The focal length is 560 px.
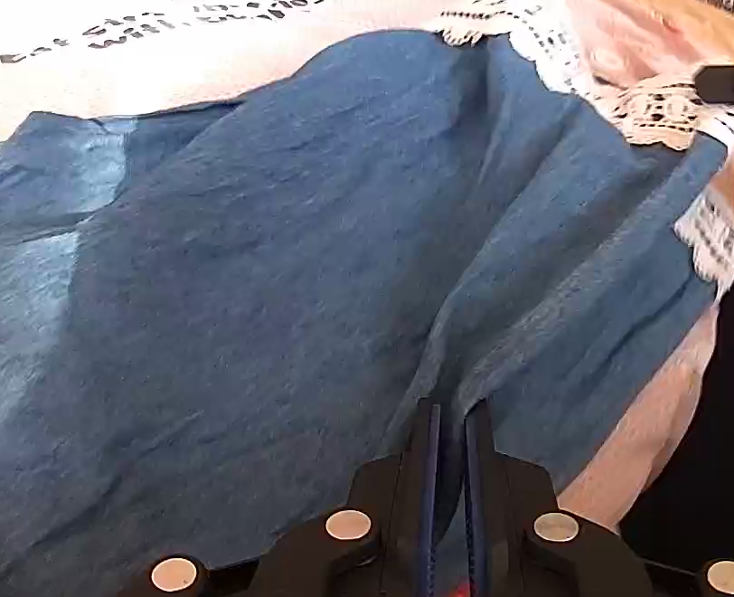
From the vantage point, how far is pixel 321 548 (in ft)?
0.242

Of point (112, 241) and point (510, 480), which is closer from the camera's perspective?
point (510, 480)

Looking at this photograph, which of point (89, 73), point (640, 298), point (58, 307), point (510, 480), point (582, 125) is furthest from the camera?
point (89, 73)

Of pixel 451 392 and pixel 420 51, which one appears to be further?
pixel 420 51

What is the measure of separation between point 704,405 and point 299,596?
19.7 centimetres

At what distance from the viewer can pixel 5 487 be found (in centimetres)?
10.9

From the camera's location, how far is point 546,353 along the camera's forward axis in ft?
0.540

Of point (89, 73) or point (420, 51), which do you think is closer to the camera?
point (420, 51)

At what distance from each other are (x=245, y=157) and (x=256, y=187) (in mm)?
14

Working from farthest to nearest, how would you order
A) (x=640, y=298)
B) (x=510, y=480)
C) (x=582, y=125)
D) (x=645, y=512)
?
(x=582, y=125) → (x=640, y=298) → (x=645, y=512) → (x=510, y=480)

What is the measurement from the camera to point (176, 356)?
0.471ft

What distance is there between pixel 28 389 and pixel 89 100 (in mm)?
193

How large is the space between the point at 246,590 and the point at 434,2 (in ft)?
1.470

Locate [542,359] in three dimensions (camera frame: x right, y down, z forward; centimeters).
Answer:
(5.3, 1.9, 16.3)

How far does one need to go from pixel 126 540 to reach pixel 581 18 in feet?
1.682

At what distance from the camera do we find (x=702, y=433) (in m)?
0.186

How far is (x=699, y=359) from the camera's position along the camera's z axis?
0.679 ft

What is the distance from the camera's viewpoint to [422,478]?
93mm

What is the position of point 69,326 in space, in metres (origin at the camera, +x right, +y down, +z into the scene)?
(-0.083, 0.008, 0.138)

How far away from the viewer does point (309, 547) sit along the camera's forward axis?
0.074m

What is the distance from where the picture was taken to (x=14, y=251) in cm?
14.9

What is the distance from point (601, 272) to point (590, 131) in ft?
0.280

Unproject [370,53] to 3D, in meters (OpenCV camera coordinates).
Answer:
(-0.001, -0.111, 0.238)
